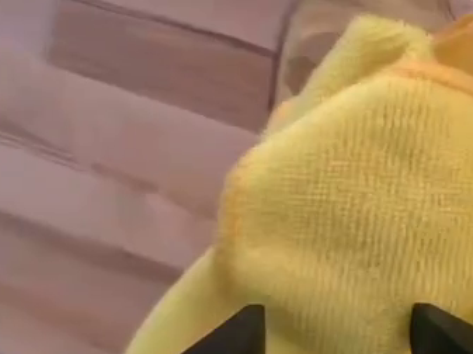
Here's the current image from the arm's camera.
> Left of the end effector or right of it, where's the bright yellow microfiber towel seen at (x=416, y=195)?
Right
